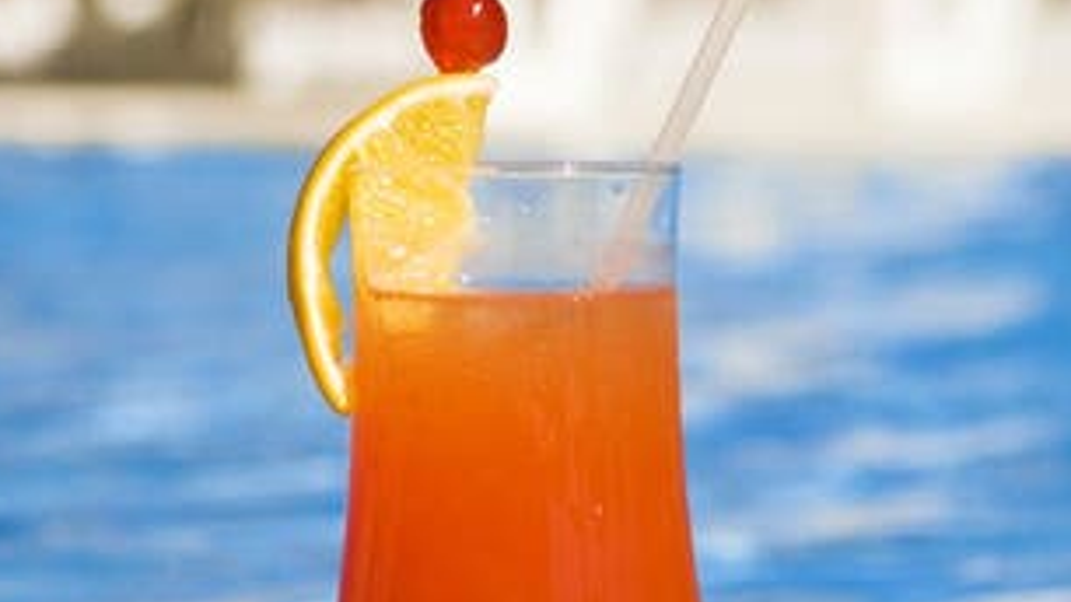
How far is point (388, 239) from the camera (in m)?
1.80
